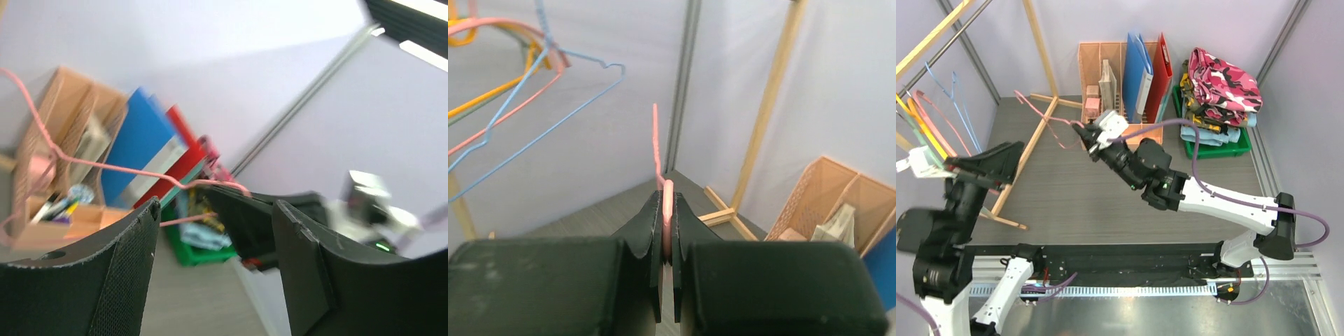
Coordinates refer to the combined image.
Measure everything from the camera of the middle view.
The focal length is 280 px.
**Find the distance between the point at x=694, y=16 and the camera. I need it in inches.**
28

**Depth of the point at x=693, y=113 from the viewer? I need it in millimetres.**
862

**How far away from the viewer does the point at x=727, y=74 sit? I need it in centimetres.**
74

